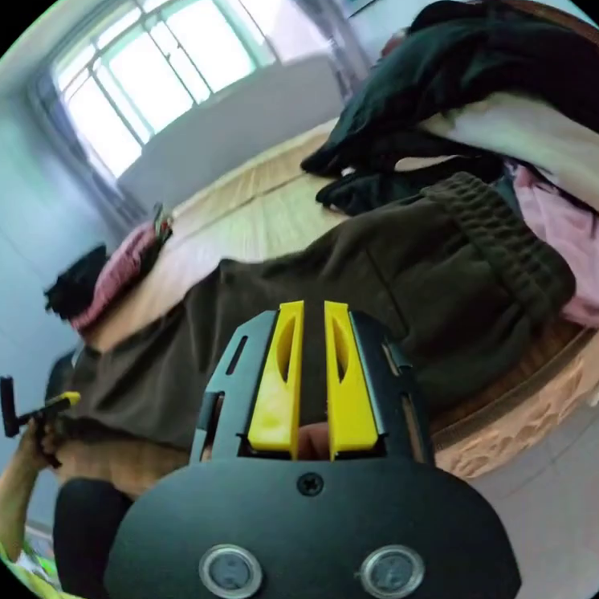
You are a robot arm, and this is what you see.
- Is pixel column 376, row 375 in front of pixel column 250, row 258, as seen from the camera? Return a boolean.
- true
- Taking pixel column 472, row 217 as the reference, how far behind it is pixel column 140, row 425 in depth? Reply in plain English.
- 104 mm more distance.
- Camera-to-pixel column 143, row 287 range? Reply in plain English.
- It's about 684 mm away.
